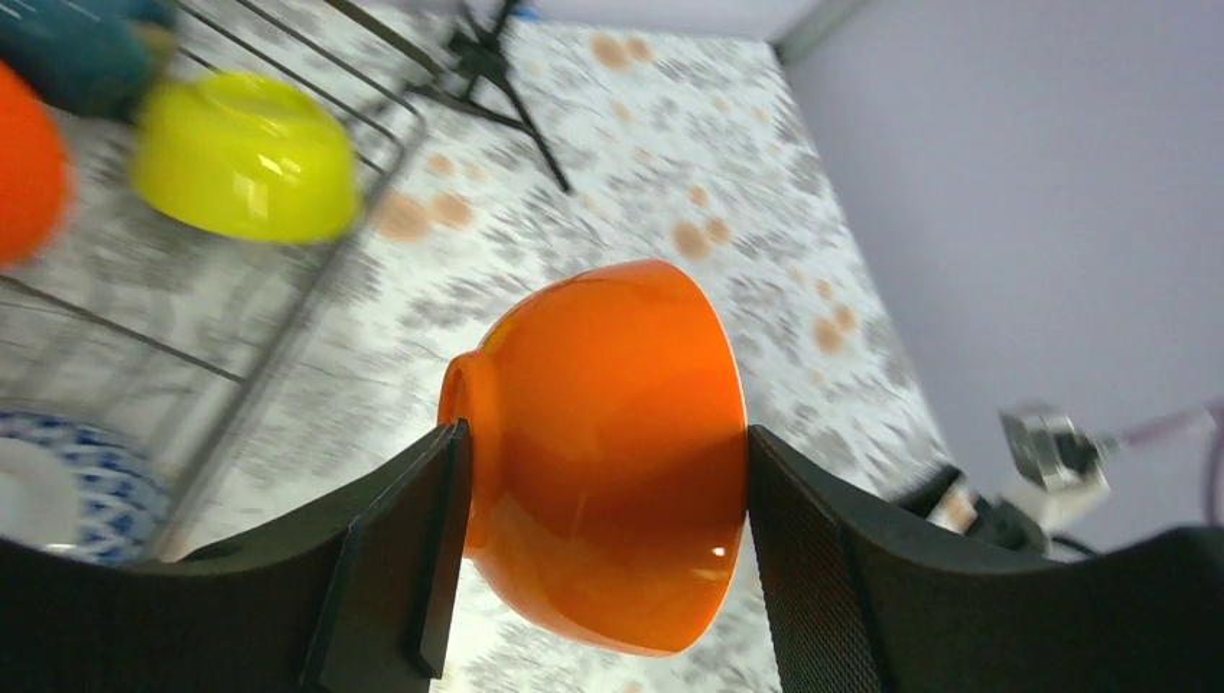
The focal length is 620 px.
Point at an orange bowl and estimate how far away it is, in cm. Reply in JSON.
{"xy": [612, 449], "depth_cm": 13.0}
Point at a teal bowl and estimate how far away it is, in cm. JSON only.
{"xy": [78, 49], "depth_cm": 27.5}
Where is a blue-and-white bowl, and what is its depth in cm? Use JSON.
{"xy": [64, 478], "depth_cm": 25.3}
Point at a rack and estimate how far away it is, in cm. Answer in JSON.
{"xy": [295, 332], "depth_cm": 38.3}
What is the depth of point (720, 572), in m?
0.132
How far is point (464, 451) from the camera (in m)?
0.133
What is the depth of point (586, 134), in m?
0.554
